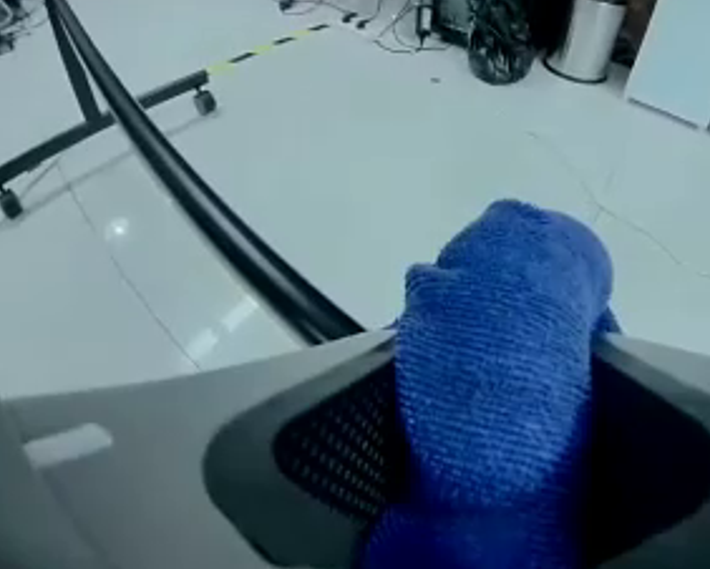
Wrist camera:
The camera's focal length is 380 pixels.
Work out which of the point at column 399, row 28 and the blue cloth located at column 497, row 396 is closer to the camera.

the blue cloth located at column 497, row 396

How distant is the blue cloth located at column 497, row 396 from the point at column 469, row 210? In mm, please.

around 606 mm

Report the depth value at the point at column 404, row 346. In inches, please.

around 3.6 in

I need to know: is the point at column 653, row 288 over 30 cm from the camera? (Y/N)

Y

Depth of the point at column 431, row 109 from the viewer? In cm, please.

around 82.9 cm

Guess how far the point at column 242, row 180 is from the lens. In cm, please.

around 72.5 cm

